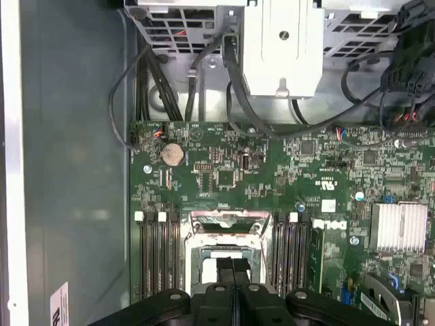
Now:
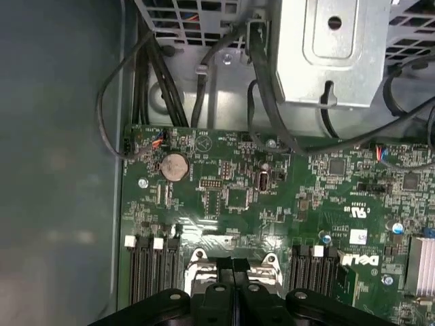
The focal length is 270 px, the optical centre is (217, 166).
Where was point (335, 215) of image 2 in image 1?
[308, 188]
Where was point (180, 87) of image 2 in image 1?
[174, 89]
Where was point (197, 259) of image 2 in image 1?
[195, 230]
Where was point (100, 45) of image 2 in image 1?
[109, 57]
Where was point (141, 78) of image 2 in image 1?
[141, 83]
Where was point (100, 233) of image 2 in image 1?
[114, 209]
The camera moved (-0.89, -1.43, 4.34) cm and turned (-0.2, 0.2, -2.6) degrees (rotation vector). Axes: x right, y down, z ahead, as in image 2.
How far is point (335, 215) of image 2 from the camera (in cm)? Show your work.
Same point in image 1: (308, 188)
Lens distortion: small
Corrected for the turn = (308, 188) rotated by (0.2, -0.2, 2.6) degrees = (306, 191)
Parallax in x = 306 − 335 = -29 px
Pixels from centre = 306 − 217 = 89 px
Depth = (focal length × move right − pixels from centre × move ahead) ÷ parallax = (270 × (-0.89) − 89 × 4.34) ÷ (-29) = (-240.3 − 386.26) ÷ (-29) = -626.56 ÷ (-29) = 21.6 cm
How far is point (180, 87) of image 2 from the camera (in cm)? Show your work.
Same point in image 1: (174, 89)
Lens distortion: small
Corrected for the turn = (174, 89) rotated by (0.2, -0.2, 2.6) degrees = (177, 86)
Parallax in x = 177 − 180 = -3 px, too small to triangulate
Estimated depth ≈ 22.1 cm
